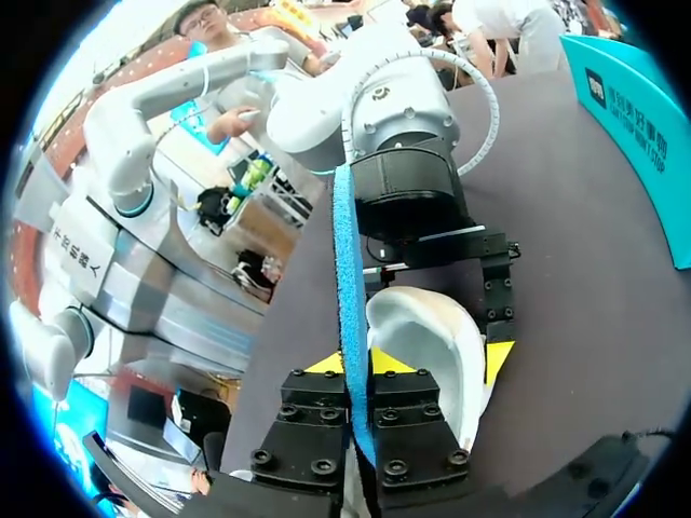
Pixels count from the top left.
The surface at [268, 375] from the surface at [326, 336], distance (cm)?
14.8 cm
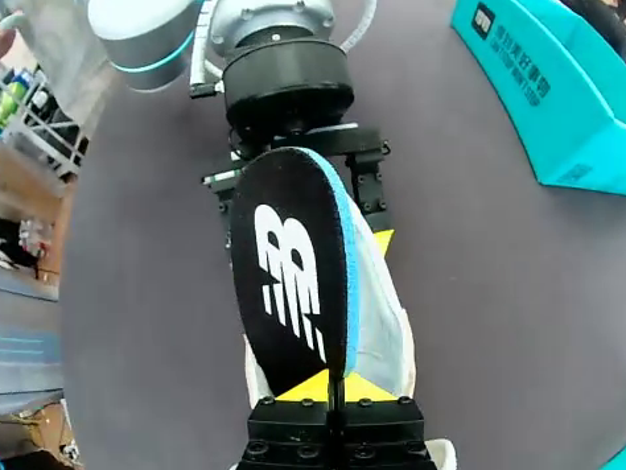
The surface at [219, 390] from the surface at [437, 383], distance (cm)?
19.6 cm
